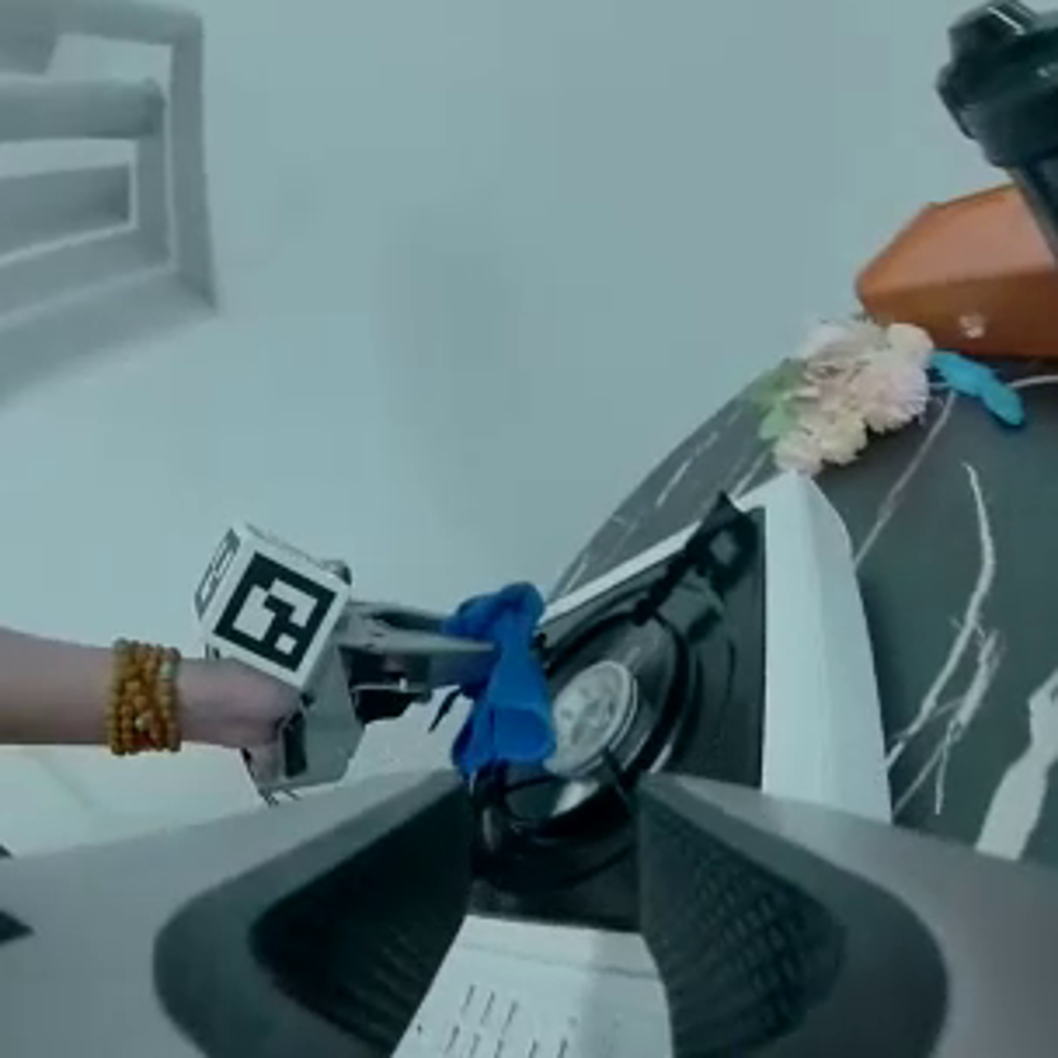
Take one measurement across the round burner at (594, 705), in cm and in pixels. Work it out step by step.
Physical size ~ 6.6 cm
Edges: (561, 773), (617, 661)
Size in pixels = sqrt((617 - 561)**2 + (773 - 661)**2) = 125 px
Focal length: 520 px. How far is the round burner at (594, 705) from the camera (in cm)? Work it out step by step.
Depth = focal length * physical size / size in pixels = 520 * 6.6 / 125 = 27.5 cm
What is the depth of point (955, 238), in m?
0.338
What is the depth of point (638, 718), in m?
0.233
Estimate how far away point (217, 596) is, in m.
0.246
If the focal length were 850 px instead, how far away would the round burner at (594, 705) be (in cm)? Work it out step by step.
Depth = focal length * physical size / size in pixels = 850 * 6.6 / 125 = 44.9 cm
